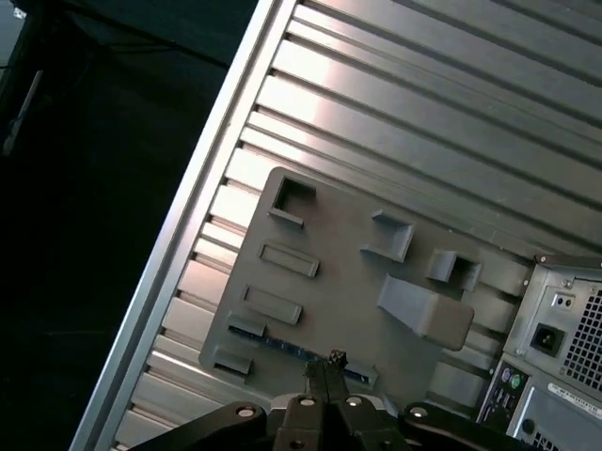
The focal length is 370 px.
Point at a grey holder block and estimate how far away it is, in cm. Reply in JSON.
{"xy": [437, 318], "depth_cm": 22.1}
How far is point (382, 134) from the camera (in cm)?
37.2
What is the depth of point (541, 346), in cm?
33.0
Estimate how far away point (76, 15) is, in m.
1.152
